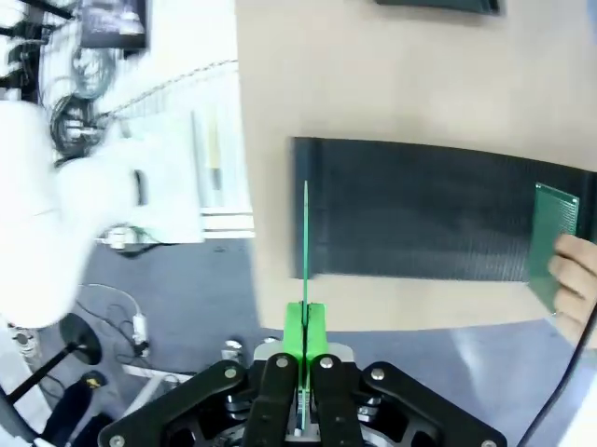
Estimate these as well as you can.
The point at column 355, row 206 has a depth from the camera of 42 centimetres.
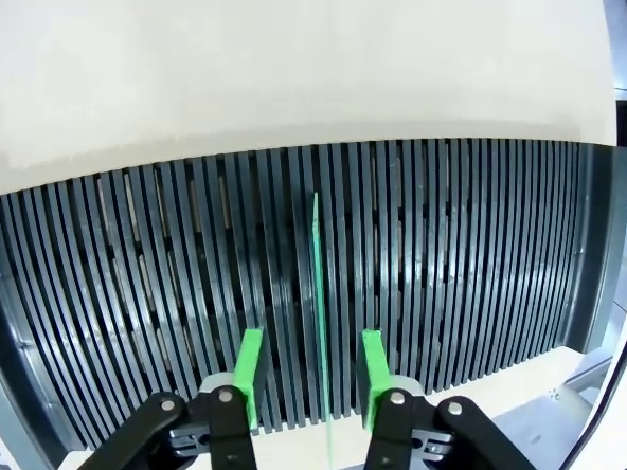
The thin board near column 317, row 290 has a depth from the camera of 21 centimetres.
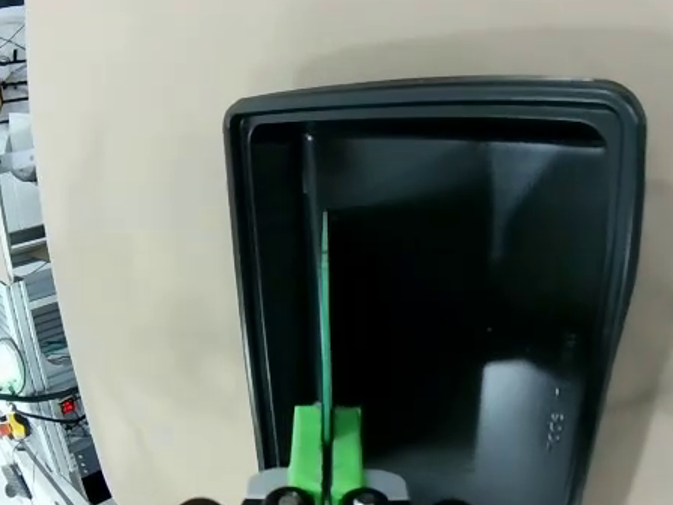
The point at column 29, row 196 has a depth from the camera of 259 centimetres.
